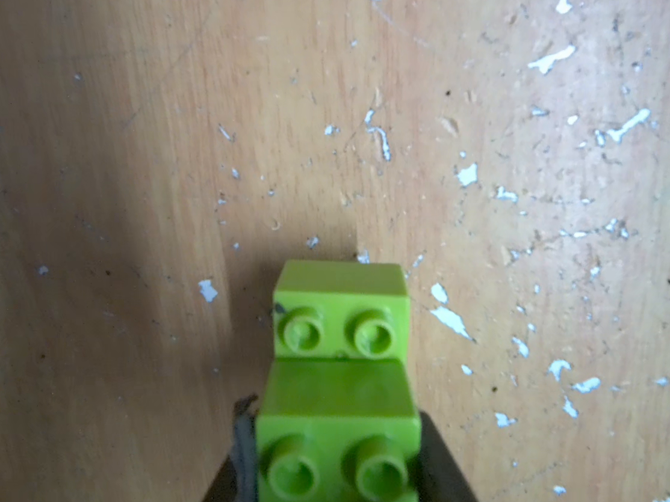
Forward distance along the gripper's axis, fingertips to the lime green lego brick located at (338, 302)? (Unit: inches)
0.3 in
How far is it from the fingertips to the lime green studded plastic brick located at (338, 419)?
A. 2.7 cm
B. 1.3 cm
A
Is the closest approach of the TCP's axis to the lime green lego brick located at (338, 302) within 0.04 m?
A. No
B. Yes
B
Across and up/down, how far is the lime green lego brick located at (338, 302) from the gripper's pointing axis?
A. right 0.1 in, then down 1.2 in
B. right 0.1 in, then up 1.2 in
B
